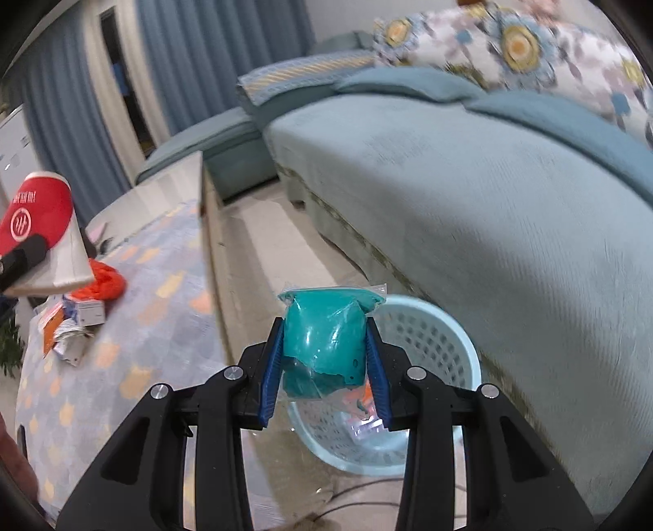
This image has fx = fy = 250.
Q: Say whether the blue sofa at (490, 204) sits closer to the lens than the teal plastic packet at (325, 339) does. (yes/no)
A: No.
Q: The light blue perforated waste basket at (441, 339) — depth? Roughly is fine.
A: Depth: 36 cm.
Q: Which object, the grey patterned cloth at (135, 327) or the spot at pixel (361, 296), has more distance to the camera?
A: The grey patterned cloth at (135, 327) is the farther one.
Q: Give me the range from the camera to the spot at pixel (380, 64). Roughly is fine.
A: About 87 cm from the camera.
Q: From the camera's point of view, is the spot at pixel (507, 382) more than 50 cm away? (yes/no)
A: No.
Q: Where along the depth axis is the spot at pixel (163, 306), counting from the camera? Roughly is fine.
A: 28 cm.
